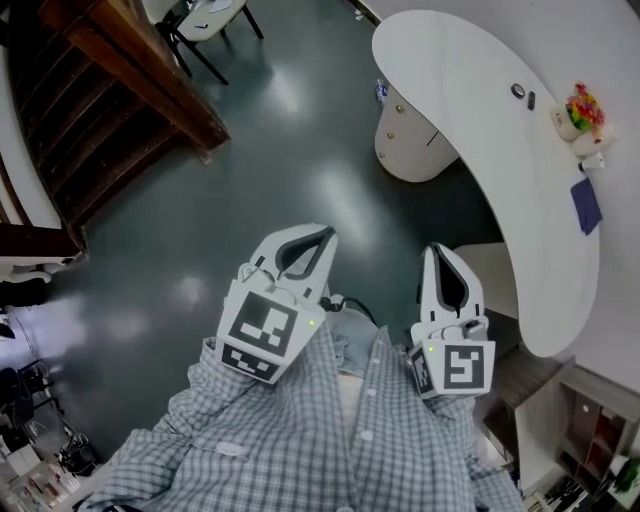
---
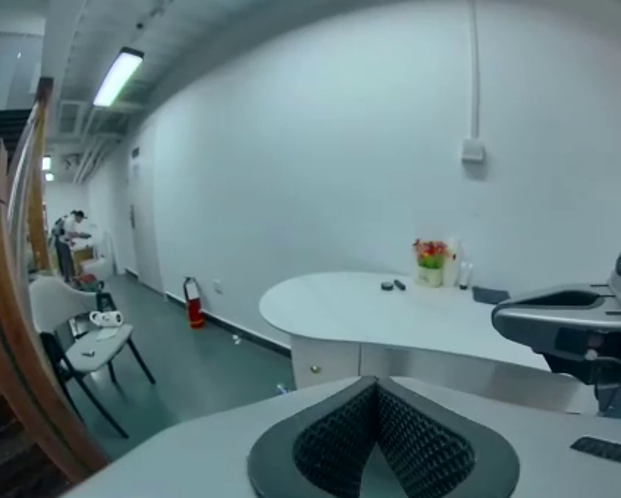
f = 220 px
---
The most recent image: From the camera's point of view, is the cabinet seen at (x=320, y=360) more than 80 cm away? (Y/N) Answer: N
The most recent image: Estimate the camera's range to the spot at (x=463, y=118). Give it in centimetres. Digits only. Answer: 70.1
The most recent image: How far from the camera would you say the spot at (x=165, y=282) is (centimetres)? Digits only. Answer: 268.1
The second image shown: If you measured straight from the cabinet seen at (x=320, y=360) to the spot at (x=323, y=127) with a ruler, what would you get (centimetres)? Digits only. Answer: 106.7
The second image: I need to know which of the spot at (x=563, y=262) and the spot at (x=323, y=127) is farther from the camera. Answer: spot at (x=323, y=127)
